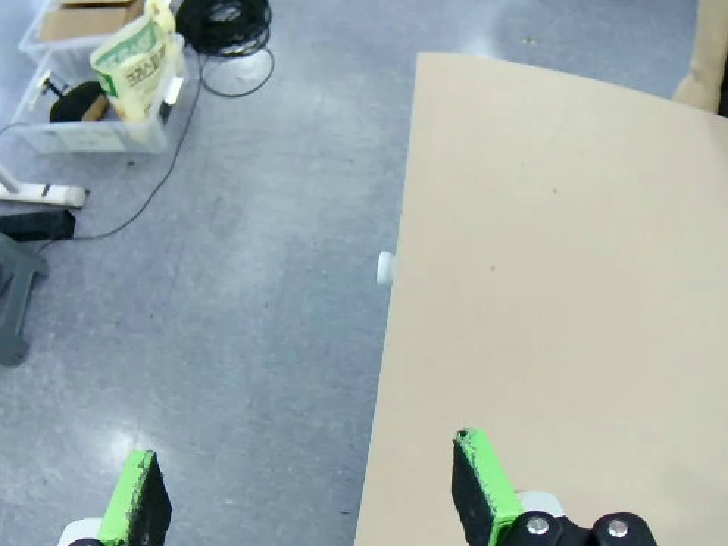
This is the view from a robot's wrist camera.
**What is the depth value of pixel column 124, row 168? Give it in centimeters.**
156.1

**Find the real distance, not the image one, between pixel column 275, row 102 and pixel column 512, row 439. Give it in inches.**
58.0

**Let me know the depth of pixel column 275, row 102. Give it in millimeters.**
1622

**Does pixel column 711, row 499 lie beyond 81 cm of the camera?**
no

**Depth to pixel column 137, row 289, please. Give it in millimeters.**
1406

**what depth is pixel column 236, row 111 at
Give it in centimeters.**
161.6

